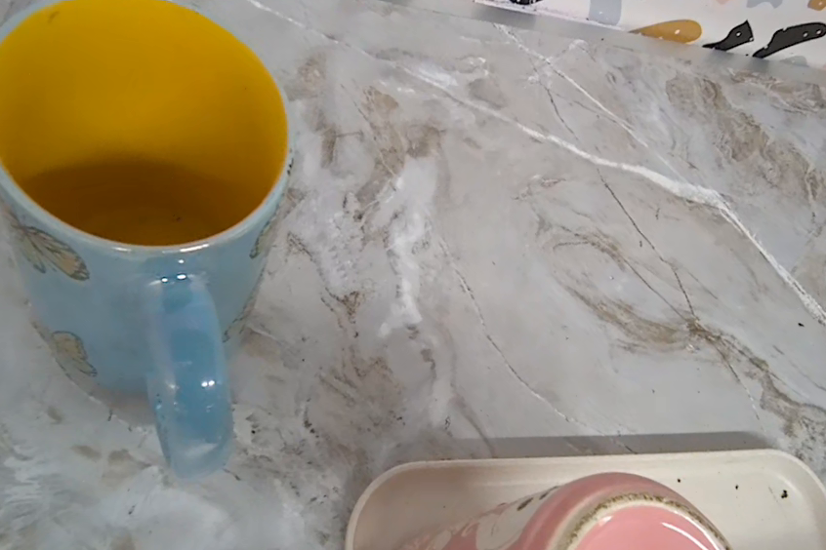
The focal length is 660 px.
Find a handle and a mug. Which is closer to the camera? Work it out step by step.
Handle: pixel (188, 394), depth ≈ 18.0 cm
Mug: pixel (130, 126), depth ≈ 24.1 cm
Comparison: 18.0 < 24.1
Closer: handle
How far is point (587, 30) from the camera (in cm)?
46.6
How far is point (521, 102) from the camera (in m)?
0.405
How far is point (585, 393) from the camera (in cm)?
34.3
